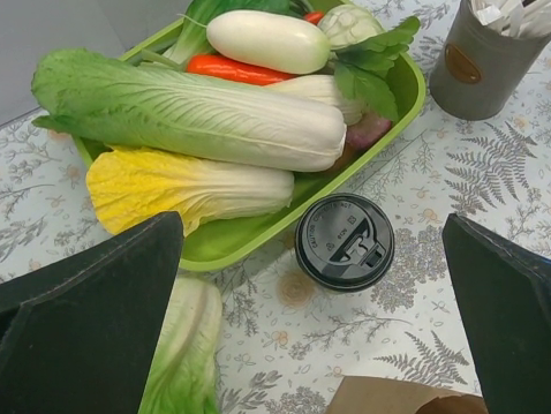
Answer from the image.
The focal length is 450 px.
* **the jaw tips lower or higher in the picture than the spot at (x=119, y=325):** higher
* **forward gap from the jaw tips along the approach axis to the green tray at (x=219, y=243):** 6.8 inches
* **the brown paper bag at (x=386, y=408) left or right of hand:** right
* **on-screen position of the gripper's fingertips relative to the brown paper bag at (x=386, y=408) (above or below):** above
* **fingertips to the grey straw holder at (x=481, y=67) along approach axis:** 12.8 inches
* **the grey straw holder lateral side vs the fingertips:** right
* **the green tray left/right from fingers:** left 4.2 inches
